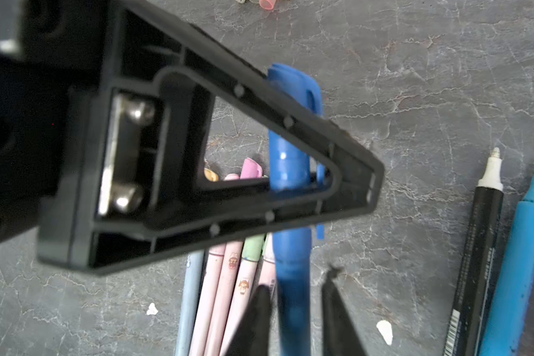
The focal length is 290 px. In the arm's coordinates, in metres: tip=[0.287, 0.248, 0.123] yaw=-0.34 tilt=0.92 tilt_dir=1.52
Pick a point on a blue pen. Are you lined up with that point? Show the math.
Blue pen: pixel (293, 333)
Spot straight below the gripper: (289, 301)
Gap right in the picture ≈ 0.002 m
Gap up in the picture ≈ -0.008 m
Picture right, in the arm's axes = (cos(yaw), sin(yaw)) = (cos(-0.34), sin(-0.34)) = (0.943, -0.333)
Picture up, in the arm's axes = (-sin(yaw), cos(yaw)) = (0.333, 0.943)
Move = gap right × picture right + gap up × picture up = 0.002 × (0.943, -0.333) + (-0.008) × (0.333, 0.943) = (-0.001, -0.008) m
New position = tip + move = (0.287, 0.248) + (-0.001, -0.008) = (0.286, 0.240) m
Distance to move = √((-0.001)² + (-0.008)²) = 0.008 m
Lined up (within 0.02 m)? 0.008 < 0.02, so yes
